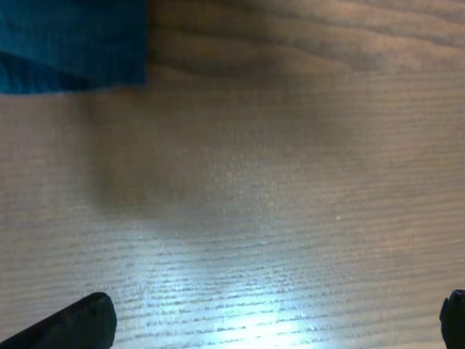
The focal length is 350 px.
Query: is the dark shirt @ (43, 37) on the gripper's right side
(yes/no)
Result: no
Query: How far ahead, along the approach direction, is the dark shirt @ (43, 37) from the gripper fingers in centimetres? Just the number.
Result: 8.0
